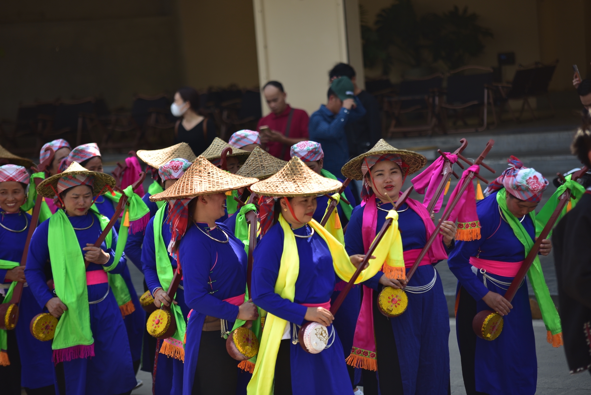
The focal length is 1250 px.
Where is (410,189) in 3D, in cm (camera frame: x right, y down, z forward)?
(57, -4, 625)

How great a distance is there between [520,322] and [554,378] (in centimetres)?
151

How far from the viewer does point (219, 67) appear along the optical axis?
3475 centimetres

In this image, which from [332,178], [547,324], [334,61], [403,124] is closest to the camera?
[547,324]

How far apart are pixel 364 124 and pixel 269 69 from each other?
6.46m

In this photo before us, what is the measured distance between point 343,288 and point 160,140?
19604 millimetres

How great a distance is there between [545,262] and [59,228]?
5.54 m

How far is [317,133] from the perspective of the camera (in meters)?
10.4

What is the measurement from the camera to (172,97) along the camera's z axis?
33.0 meters

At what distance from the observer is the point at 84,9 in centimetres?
3275

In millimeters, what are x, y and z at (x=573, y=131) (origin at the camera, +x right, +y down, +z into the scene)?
(3832, -910, 17187)

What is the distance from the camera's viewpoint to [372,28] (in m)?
30.8

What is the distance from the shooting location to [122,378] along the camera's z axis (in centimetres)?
775

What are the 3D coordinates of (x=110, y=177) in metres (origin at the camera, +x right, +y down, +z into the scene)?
(-1.19, -0.13, 8.03)

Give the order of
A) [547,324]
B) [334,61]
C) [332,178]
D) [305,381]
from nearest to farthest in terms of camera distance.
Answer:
[305,381]
[547,324]
[332,178]
[334,61]

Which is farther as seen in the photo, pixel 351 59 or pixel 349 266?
pixel 351 59

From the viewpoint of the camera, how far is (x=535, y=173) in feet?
22.5

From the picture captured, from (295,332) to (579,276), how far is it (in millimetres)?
1648

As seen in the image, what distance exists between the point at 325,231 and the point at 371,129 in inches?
222

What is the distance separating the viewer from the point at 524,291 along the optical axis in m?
7.26

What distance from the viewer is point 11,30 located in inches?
1217

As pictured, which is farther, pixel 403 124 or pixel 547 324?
pixel 403 124

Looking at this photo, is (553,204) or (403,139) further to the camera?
(403,139)
